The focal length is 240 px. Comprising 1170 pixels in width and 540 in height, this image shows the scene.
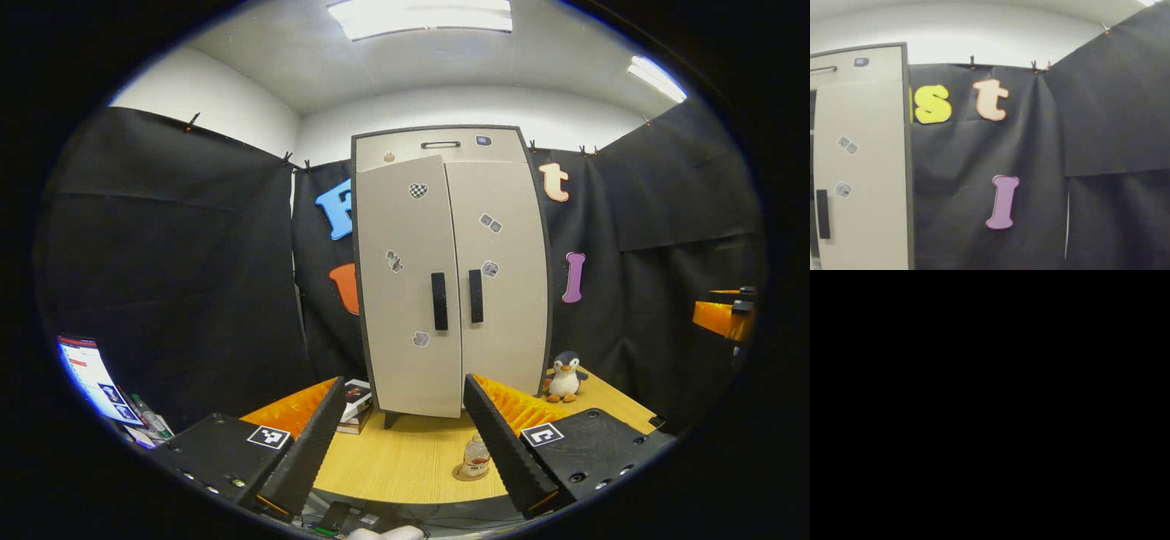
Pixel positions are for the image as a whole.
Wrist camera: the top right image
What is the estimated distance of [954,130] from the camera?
47.60 inches

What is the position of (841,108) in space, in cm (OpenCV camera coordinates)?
(-38.5, -10.1, 54.9)

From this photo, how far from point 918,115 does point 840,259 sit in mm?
874

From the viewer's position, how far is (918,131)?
1154mm

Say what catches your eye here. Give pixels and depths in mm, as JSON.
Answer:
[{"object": "cabinet", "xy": [873, 215], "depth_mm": 514}]

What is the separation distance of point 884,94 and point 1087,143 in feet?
3.156

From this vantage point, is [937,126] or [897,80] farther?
[937,126]

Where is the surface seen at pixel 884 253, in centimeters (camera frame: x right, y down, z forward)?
(-26.2, 35.1, 50.2)

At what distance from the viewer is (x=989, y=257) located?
107.7 centimetres

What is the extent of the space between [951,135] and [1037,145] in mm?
465

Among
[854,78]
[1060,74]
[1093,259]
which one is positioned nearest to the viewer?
[854,78]

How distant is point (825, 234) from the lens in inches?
17.61

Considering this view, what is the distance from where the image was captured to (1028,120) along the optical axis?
1.306m

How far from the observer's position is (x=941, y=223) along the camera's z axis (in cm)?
106.5

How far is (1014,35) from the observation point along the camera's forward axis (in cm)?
155.3

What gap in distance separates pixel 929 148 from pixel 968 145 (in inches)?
7.81

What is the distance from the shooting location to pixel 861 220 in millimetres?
500

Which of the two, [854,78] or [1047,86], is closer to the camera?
[854,78]
